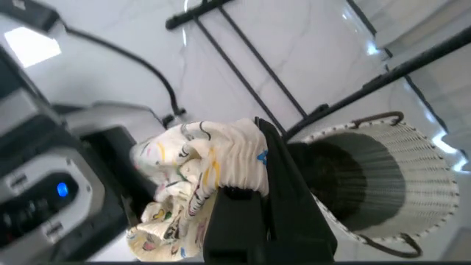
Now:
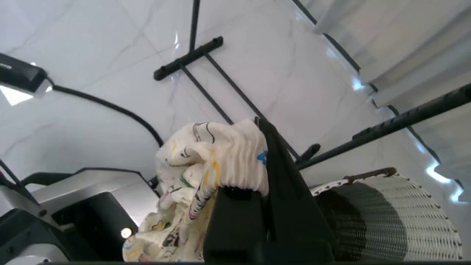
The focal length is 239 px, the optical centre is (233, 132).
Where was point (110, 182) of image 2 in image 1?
[123, 117]
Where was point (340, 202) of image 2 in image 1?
[343, 159]
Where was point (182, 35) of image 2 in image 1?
out of view
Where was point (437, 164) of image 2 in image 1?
[444, 134]
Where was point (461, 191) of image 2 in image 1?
[465, 161]
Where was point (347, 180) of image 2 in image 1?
[354, 124]
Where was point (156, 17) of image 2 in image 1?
out of view
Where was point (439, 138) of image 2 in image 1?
[451, 106]
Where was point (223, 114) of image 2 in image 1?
[234, 68]
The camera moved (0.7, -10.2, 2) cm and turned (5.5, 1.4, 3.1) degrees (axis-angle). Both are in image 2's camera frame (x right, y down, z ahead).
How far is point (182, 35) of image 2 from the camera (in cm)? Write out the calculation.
In image 1: out of view, so can't triangulate
Depth ≈ 118.8 cm
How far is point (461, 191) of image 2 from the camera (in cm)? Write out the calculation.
In image 1: (465, 161)
Lens distortion: small
Without the rotation = (465, 161) rotated by (-5.5, -1.4, -3.1) degrees = (459, 171)
Disparity in y = 171 - 191 = -20 px
Pixels from centre = 171 - 132 = 39 px
Depth = (focal length × move down - pixels from centre × move ahead) / disparity = (239 × (-10.2) - 39 × 2) / (-20) = (-2437.8 - 78) / (-20) = -2515.8 / (-20) = 125.8 cm
